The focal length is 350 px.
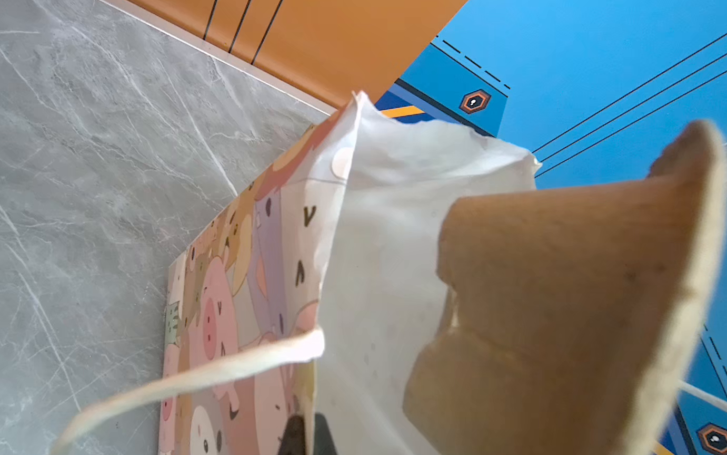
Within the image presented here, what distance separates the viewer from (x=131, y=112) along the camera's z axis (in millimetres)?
348

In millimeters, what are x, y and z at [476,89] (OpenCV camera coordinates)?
(170, -202, 595)

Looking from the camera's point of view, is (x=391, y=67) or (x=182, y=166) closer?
(x=182, y=166)

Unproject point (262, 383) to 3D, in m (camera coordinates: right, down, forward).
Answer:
(-0.036, 0.051, 0.118)

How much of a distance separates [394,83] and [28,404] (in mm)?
557

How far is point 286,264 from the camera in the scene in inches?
4.65

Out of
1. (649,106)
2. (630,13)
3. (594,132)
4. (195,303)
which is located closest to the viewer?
(195,303)

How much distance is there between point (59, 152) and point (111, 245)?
0.097m

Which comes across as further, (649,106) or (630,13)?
(649,106)

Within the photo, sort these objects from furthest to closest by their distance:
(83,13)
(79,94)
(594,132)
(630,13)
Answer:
(594,132) → (630,13) → (83,13) → (79,94)

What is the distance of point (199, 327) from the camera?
0.196 meters

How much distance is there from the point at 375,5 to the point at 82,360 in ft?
1.589

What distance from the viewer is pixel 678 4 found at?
510mm

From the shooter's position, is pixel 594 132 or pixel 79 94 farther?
pixel 594 132

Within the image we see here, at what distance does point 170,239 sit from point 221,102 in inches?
7.53

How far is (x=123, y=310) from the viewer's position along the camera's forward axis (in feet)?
0.912

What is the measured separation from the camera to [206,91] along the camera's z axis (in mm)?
419

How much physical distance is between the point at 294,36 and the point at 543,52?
35.1cm

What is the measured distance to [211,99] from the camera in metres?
0.420

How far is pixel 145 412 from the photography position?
26.2 centimetres

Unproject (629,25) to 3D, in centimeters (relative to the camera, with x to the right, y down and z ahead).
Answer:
(34.0, -24.6, 52.7)

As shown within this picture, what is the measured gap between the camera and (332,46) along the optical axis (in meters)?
0.508

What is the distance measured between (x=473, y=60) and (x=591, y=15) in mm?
140
